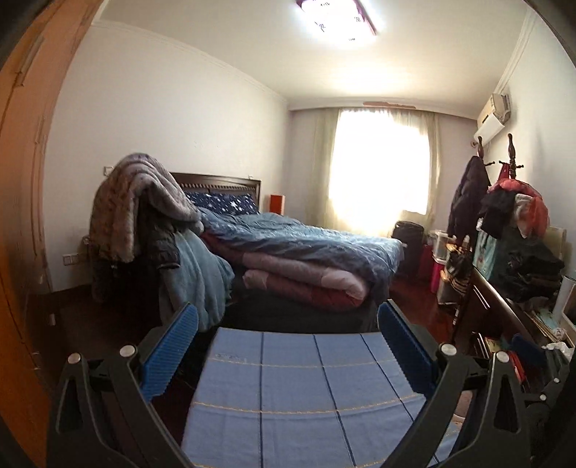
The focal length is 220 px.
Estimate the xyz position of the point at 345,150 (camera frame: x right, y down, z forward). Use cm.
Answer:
(89.8, -131.6, 328.9)

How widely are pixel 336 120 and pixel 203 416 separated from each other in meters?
3.862

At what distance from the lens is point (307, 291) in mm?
883

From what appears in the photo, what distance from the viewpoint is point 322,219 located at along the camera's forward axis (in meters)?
3.582

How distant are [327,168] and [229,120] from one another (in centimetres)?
170.6

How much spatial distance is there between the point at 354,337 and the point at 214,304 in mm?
539

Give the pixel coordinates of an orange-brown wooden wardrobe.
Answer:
(23, 179)

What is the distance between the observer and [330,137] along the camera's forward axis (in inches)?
133.34

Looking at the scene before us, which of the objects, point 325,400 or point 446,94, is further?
point 446,94

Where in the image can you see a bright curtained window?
(378, 169)

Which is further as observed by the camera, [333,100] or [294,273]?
[333,100]

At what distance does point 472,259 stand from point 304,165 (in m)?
2.953

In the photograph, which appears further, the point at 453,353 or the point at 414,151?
the point at 414,151

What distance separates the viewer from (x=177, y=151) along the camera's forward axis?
207.1 centimetres

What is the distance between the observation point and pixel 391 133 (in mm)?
2900

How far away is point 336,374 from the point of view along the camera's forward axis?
49.8 cm

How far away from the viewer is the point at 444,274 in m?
1.969

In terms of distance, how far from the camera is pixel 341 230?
135.17 inches

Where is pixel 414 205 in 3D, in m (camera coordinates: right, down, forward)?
(1.825, -0.421, 2.840)
